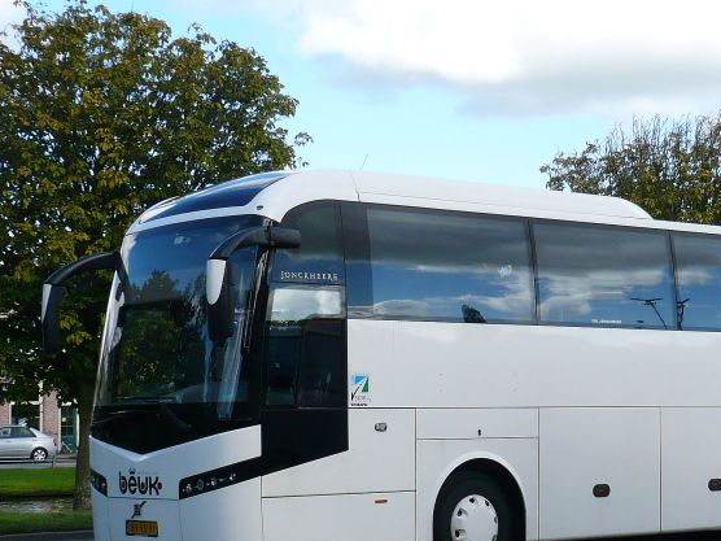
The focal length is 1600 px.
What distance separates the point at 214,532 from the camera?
13.9m

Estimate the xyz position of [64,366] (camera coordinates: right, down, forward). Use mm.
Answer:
(-5472, 1771, 30201)

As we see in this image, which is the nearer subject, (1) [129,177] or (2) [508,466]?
(2) [508,466]

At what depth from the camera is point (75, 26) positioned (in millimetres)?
29761

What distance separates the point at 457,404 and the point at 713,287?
3914 millimetres

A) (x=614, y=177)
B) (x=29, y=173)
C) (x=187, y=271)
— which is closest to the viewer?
(x=187, y=271)

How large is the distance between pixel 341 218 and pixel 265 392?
69.8 inches

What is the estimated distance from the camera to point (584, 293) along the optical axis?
16.3 meters

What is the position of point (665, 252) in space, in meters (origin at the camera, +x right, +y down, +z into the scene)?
(3.28, -0.19, 17.10)

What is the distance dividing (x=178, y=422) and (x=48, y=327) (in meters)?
1.43

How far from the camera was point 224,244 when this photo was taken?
44.2 ft

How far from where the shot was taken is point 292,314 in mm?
14155

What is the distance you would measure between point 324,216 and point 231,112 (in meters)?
16.1

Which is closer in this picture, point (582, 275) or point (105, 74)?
point (582, 275)

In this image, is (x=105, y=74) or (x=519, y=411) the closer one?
(x=519, y=411)

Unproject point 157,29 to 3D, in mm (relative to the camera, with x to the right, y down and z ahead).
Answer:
(-3785, -4511, 30198)

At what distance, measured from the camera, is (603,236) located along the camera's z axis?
1655 cm

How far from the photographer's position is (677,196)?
41.1m

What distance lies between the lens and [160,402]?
1439 cm

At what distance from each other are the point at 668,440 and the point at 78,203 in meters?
14.4

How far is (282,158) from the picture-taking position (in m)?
30.3

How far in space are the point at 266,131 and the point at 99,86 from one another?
3224 mm

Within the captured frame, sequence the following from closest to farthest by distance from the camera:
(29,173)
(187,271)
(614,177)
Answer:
(187,271) → (29,173) → (614,177)
